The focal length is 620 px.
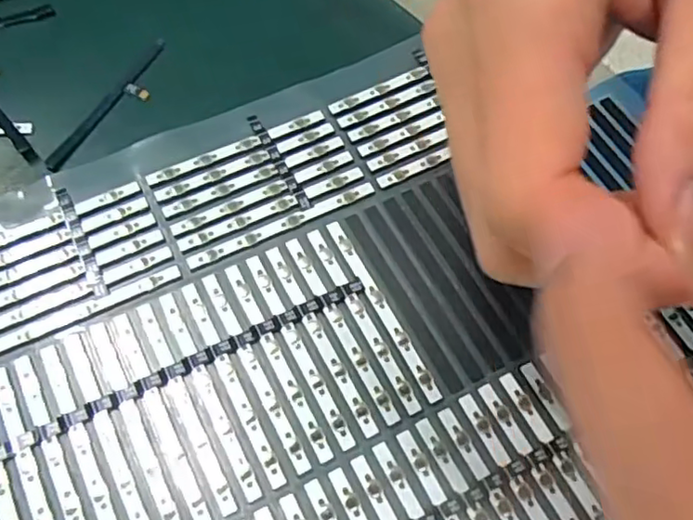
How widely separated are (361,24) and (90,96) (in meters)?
0.098

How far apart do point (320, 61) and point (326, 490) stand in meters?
0.142

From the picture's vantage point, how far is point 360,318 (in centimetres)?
17.5

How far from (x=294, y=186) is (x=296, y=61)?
5.2cm

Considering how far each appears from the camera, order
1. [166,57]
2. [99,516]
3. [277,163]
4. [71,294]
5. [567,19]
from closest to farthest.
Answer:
[567,19] < [99,516] < [71,294] < [277,163] < [166,57]

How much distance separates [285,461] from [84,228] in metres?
0.090

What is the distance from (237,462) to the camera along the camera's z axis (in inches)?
6.17

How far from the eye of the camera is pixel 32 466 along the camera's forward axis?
0.152m

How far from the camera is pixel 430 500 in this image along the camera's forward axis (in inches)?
6.08

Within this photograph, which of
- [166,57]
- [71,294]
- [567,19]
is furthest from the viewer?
[166,57]

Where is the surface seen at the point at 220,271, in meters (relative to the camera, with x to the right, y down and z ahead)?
(-0.036, 0.003, 0.179)

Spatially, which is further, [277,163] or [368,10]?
[368,10]

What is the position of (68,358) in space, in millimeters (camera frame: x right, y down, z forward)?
(-74, 26, 165)

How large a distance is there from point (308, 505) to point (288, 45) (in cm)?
15.3

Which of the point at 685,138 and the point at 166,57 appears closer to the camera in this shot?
the point at 685,138

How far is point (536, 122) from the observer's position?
0.114m

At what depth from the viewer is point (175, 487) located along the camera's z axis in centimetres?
15.3

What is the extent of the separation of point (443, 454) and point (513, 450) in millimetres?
18

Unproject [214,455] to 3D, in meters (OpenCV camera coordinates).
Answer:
(-0.033, 0.049, 0.157)

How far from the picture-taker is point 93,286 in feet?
0.575

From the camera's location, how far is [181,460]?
15.6cm

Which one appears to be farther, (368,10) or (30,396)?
(368,10)

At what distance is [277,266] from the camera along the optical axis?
0.595 ft
